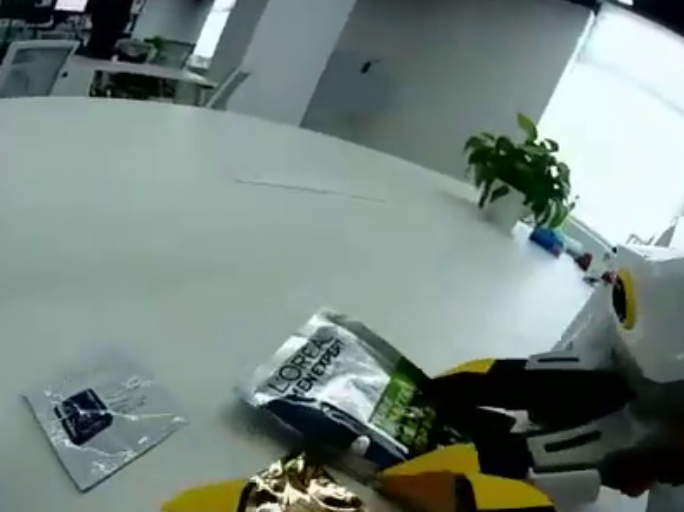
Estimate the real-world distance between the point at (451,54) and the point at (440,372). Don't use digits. One hundred twenty-five inches
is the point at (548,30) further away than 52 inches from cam Yes
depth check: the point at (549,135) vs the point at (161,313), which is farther The point at (549,135)
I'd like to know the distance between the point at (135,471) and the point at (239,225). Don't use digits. Ten inches
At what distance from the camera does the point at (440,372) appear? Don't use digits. Ten inches
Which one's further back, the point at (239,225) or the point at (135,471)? The point at (239,225)
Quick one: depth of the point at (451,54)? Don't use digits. One hundred seven inches
